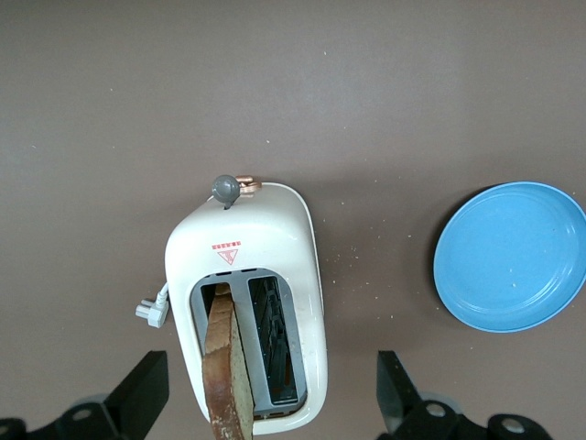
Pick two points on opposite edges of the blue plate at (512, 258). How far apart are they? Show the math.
Actual size ≈ 19.9 cm
Edges: (509, 182), (509, 332)
Size in pixels = 332 - 182 = 150 px
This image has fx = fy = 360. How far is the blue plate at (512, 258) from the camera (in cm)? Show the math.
Depth = focal length * actual size / size in pixels = 360 * 19.9 / 150 = 47.8 cm
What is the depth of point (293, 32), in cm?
40.4
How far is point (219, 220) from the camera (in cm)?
29.2
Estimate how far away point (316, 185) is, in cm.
44.4
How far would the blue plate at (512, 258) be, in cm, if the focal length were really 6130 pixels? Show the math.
Depth = focal length * actual size / size in pixels = 6130 * 19.9 / 150 = 813.2 cm
